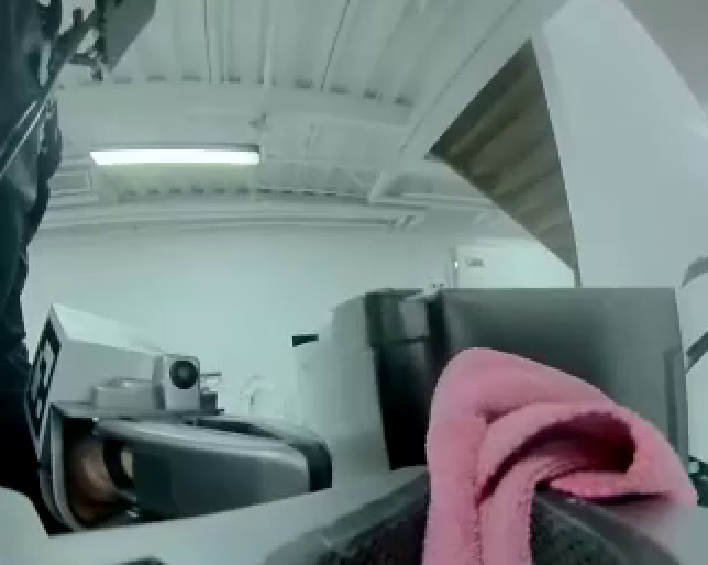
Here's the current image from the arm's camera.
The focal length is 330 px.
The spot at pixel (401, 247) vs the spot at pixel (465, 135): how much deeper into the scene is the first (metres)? 1.64 m.
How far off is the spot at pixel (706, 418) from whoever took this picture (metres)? 0.71 m.
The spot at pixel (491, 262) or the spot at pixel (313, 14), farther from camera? The spot at pixel (491, 262).
